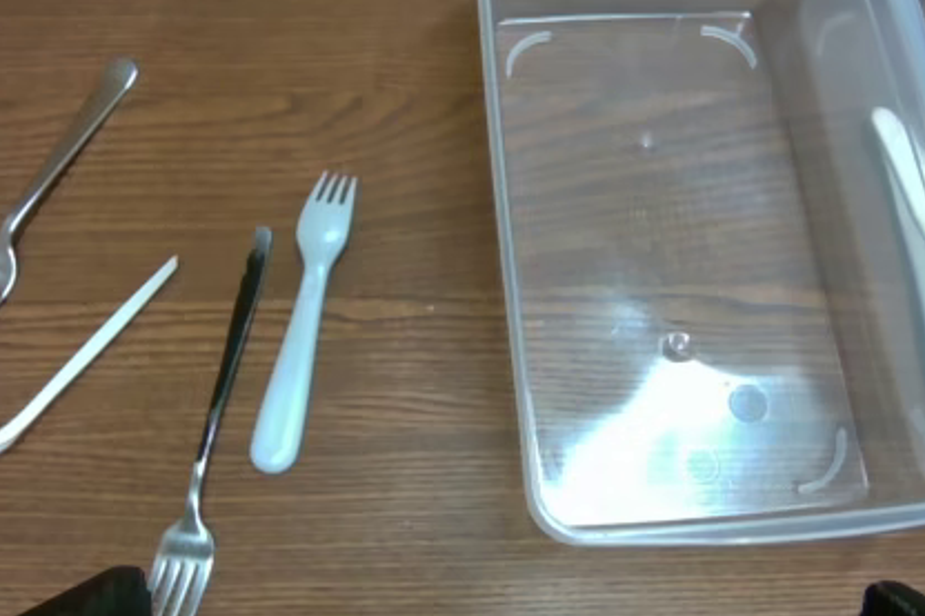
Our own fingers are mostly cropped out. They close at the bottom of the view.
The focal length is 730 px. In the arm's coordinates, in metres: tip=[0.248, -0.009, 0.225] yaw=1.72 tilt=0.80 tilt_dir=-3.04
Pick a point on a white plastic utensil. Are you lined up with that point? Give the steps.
White plastic utensil: at (323, 223)
Spot straight below the gripper: (474, 605)
Offset right in the image ~ -0.080 m
Offset up in the image ~ 0.180 m
Image right, in the arm's axes = (cos(yaw), sin(yaw)) = (cos(1.72), sin(1.72)) = (-0.149, 0.989)
Image up, in the arm's axes = (-sin(yaw), cos(yaw)) = (-0.989, -0.149)
Move = offset right * image right + offset up * image up = -0.080 * (-0.149, 0.989) + 0.180 * (-0.989, -0.149) = (-0.166, -0.106) m
Target = tip + move = (0.248, -0.009) + (-0.166, -0.106) = (0.082, -0.115) m
Length of the move = sqrt((-0.166)**2 + (-0.106)**2) = 0.197 m
Lined up (within 0.02 m)? 0.197 >= 0.02, so no
